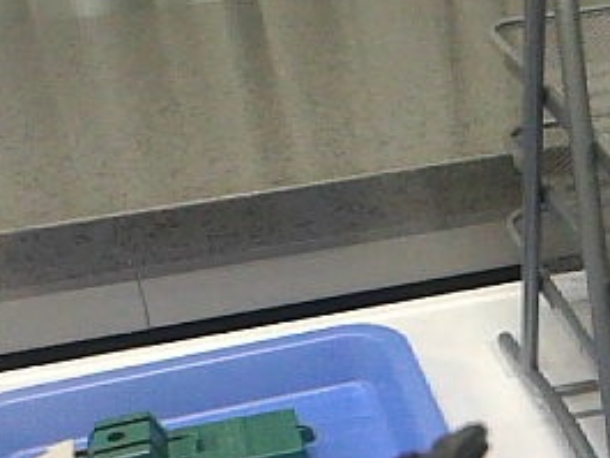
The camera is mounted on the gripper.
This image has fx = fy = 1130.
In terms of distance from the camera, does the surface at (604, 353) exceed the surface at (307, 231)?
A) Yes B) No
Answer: B)
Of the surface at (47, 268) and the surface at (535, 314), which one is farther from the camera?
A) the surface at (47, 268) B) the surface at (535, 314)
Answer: A)
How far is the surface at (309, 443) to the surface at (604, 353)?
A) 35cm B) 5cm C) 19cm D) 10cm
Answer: C)
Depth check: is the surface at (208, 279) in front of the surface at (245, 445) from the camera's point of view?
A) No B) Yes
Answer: A)
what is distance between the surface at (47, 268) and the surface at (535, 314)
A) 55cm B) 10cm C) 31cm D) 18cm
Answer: C)
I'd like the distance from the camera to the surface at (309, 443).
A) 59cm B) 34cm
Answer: A)
